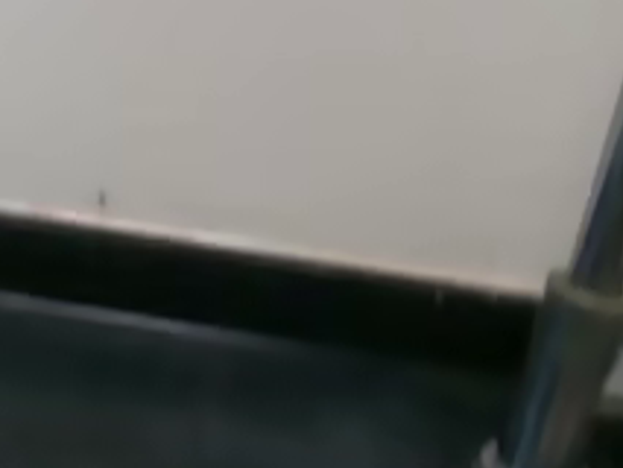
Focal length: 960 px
Between the surface at (501,308) and the surface at (580,4), what's the distance in inches? A rough figure will do. Leave out the unit. Answer: 6
Let me know the depth of the surface at (481,334). (in inches) A rough figure will do. Leave out the unit. Answer: 21
Is the surface at (586,136) in excess of 10 in from the lens? Answer: yes
For this image, determine the depth of the surface at (150,405). (in inches) A rough figure will do. Leave out the unit. Answer: 18
Report the depth value at the surface at (580,4). (in inches) A rough figure will do. Leave out the unit. Answer: 19
Say the depth of the surface at (176,285). (in inches) A rough figure will do. Leave out the unit. Answer: 20
Which is farther away in this picture, the surface at (501,308) or the surface at (592,390)? Answer: surface at (501,308)
